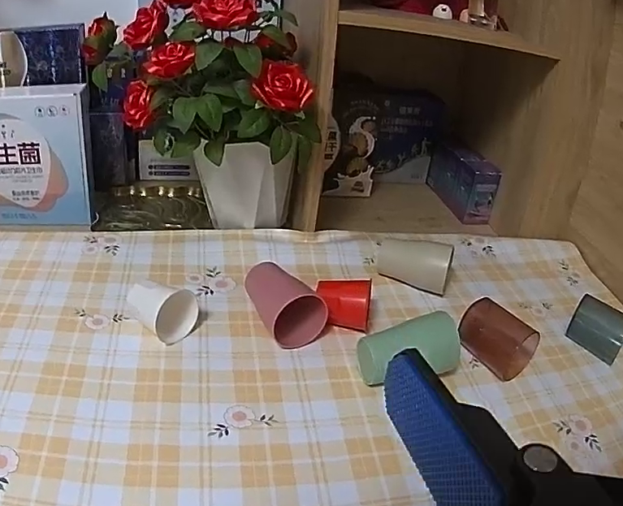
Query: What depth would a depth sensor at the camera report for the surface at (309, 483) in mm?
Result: 425mm.
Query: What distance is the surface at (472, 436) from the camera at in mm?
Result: 90mm.
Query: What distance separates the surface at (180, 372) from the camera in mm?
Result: 515mm.
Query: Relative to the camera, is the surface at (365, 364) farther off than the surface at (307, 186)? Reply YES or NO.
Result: NO.
